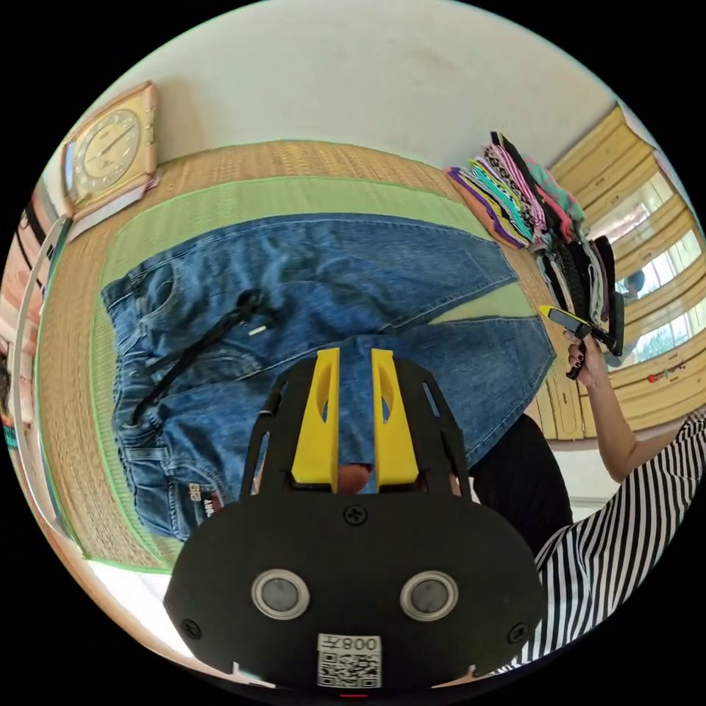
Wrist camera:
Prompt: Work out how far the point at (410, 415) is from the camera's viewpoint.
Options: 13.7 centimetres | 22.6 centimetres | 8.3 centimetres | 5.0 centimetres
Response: 8.3 centimetres

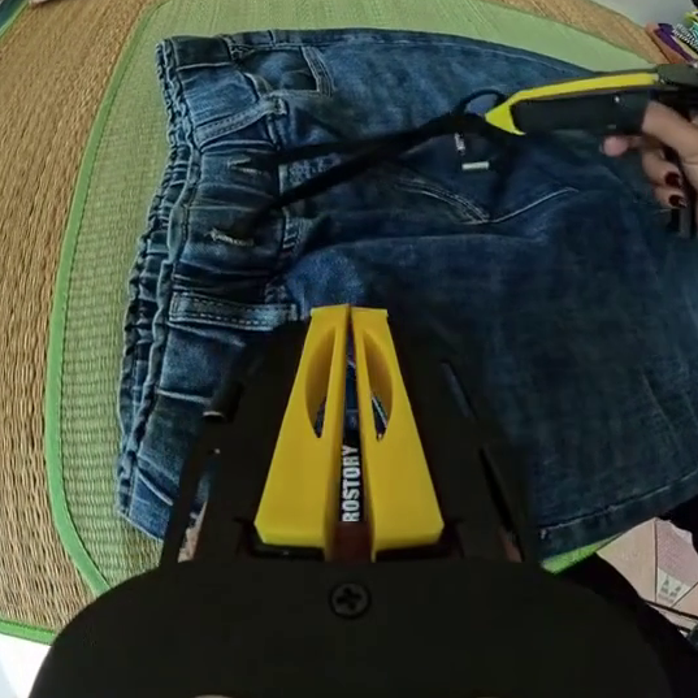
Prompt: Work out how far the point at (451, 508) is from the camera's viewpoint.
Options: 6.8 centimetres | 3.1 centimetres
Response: 6.8 centimetres

